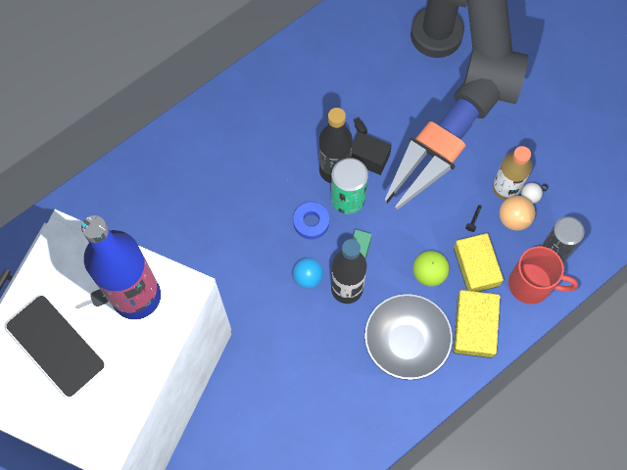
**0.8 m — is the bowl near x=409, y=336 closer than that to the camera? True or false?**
false

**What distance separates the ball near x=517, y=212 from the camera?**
1.79 m

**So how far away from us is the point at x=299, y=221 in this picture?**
1.83 m

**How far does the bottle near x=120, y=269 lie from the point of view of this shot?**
1.27 m

